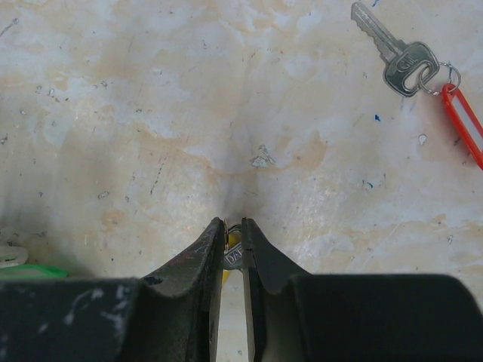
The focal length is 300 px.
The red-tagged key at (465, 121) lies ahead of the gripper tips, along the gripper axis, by 0.030m.
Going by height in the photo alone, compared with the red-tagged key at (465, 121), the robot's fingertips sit lower.
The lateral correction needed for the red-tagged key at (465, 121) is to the right.
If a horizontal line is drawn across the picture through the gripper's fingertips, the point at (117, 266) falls below it.
